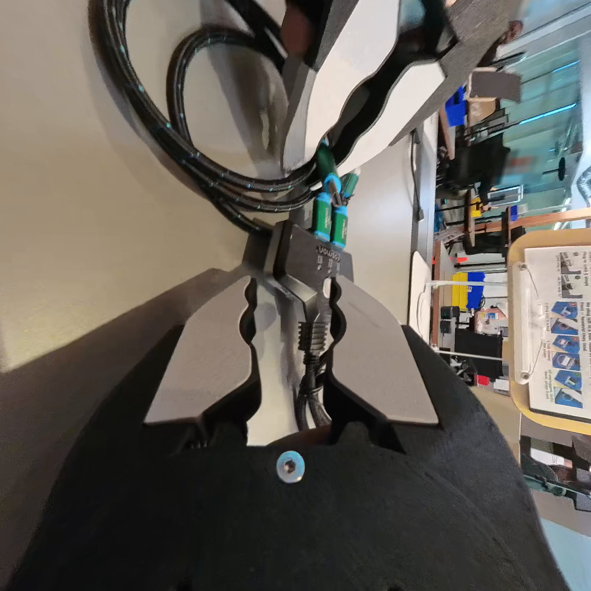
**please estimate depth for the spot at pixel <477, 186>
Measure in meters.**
3.53

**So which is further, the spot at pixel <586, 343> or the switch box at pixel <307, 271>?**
spot at pixel <586, 343>

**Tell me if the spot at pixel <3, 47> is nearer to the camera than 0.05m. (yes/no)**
no

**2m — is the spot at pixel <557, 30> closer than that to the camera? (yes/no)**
no

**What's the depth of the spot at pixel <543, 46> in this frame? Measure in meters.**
4.83

